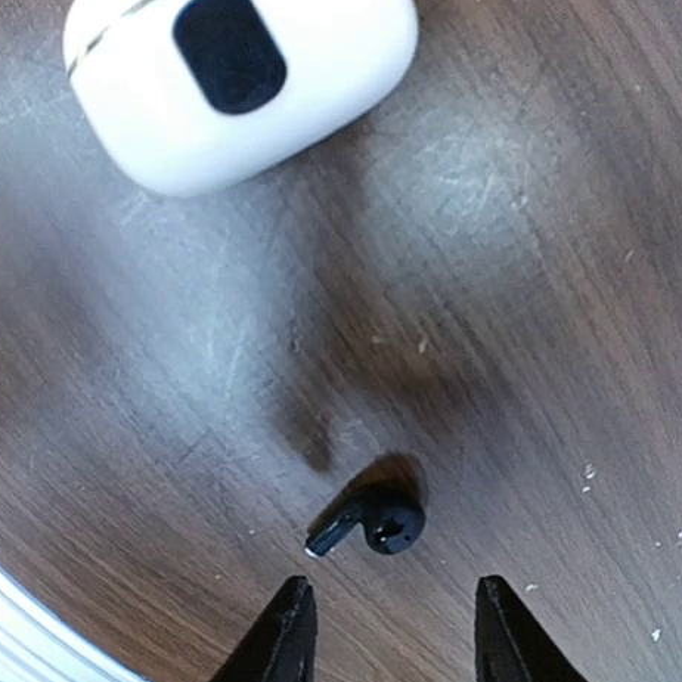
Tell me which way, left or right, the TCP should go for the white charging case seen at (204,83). Left.
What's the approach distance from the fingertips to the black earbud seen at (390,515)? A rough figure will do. ~2 centimetres.
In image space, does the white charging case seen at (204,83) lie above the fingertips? Yes.
